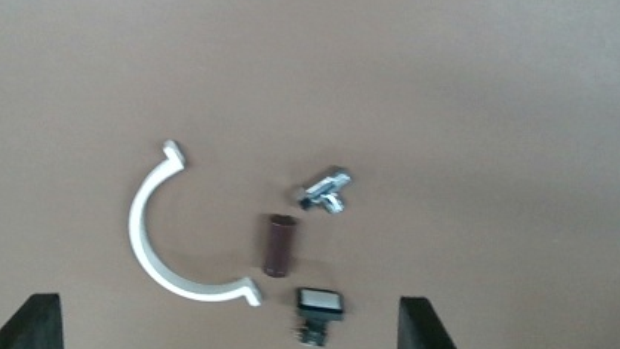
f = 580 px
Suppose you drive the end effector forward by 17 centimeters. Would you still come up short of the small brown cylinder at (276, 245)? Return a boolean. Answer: True
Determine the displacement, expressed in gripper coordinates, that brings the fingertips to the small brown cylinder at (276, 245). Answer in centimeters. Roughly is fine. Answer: 2 right / 12 down / 43 forward
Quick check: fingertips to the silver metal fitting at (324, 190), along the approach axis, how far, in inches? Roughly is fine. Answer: 17
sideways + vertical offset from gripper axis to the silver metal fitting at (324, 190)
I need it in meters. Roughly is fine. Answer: 0.07 right / 0.06 down
